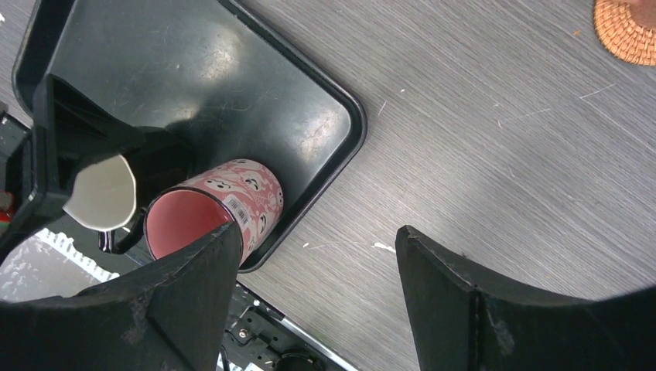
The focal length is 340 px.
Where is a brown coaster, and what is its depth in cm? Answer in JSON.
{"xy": [627, 38], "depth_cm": 27.2}
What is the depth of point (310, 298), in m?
0.40
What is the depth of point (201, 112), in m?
0.36
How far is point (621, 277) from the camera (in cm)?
33.3
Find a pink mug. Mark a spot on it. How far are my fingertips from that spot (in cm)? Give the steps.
Where the fingertips would meet: at (317, 230), depth ≈ 14.9 cm
Pink mug: at (233, 193), depth ≈ 27.0 cm
Forward = object depth - fingertip depth = 27.0 - 14.9 = 12.1 cm
Right of the fingertips ≈ -7.0 cm
Down from the fingertips ≈ -1.5 cm
Total distance = √(forward² + right² + down²) = √(12.1² + (-7.0)² + (-1.5)²) = 14.1 cm
